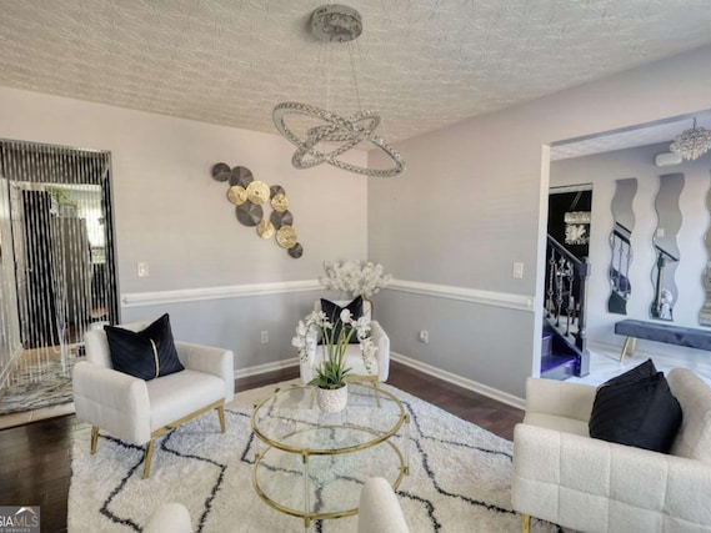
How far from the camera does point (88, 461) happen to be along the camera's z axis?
90.8 inches

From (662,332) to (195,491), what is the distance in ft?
15.6

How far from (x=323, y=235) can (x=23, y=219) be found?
2641 mm

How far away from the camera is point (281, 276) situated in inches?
157

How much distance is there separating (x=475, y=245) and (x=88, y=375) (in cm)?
314

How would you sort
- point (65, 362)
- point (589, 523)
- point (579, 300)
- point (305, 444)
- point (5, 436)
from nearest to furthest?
point (589, 523) < point (305, 444) < point (5, 436) < point (65, 362) < point (579, 300)

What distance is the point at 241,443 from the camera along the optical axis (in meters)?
2.50

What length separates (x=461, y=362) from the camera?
3545mm

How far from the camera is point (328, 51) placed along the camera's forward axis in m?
2.13

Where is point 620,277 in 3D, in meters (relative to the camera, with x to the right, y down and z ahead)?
(3.37, 0.14, 4.55)

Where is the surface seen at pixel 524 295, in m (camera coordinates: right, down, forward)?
(1.43, 0.24, 3.02)

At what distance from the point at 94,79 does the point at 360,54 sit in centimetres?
185

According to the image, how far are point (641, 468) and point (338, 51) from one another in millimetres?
2492

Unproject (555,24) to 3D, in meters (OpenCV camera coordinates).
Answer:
(1.03, -1.25, 1.84)

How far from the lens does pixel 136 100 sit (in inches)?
113

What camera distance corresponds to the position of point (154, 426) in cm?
217

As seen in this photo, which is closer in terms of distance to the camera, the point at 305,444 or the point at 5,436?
the point at 305,444

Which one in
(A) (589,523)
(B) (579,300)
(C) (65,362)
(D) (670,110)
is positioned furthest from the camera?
(B) (579,300)

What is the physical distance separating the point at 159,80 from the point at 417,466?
308 cm

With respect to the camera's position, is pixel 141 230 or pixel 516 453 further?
pixel 141 230

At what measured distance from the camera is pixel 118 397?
6.94 feet

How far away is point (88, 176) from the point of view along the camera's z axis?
3.08 metres

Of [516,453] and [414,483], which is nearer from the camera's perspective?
[516,453]
